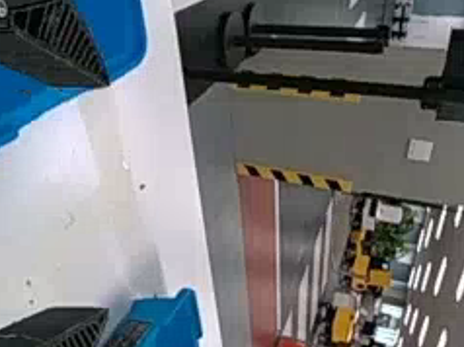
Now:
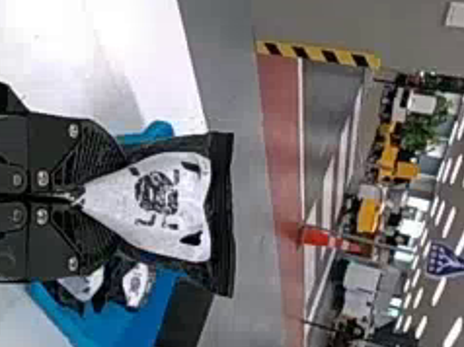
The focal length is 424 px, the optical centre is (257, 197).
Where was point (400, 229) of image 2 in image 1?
[375, 336]
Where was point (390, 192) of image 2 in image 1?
[364, 299]
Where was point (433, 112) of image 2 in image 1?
[400, 221]
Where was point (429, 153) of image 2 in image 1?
[399, 259]
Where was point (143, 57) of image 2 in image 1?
[169, 229]
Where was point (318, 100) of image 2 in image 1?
[293, 212]
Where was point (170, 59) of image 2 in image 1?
[188, 225]
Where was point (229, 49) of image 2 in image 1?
[214, 172]
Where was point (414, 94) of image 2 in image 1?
[381, 204]
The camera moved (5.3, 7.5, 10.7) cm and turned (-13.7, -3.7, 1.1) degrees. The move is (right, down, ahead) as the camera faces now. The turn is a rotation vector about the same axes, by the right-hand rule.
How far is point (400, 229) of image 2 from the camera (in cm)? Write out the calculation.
Same point in image 1: (375, 336)
Lens distortion: small
Corrected for the turn = (375, 336) rotated by (13.7, 3.7, -1.1) degrees = (400, 229)
Disparity in x = 400 - 400 = 0 px, too small to triangulate
Depth by eye ~ 817.9 cm
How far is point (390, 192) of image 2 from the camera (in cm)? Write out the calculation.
Same point in image 1: (364, 299)
Lens distortion: small
Corrected for the turn = (364, 299) rotated by (13.7, 3.7, -1.1) degrees = (391, 194)
Disparity in y = 194 - 192 = 2 px, too small to triangulate
Depth by eye ~ 830.8 cm
